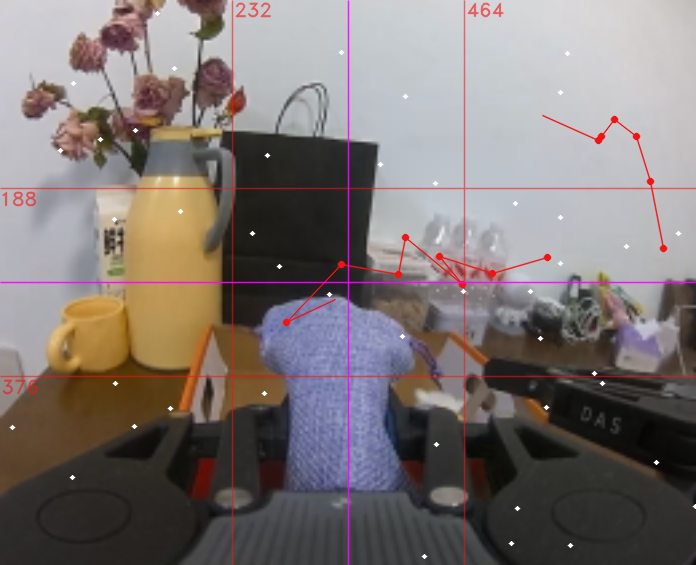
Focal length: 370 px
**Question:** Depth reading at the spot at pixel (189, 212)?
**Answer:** 40.9 centimetres

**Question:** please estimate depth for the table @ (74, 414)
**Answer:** 30.3 centimetres

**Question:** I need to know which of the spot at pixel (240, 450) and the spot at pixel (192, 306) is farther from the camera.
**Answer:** The spot at pixel (192, 306)

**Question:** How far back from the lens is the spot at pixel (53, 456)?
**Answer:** 23.7 centimetres

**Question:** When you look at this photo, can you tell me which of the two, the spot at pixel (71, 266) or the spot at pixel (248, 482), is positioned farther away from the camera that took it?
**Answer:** The spot at pixel (71, 266)

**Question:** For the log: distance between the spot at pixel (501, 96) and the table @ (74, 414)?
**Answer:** 90.3 centimetres

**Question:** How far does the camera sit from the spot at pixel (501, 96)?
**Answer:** 66.4 centimetres

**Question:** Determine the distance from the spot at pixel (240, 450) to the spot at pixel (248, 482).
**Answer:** 1.3 centimetres

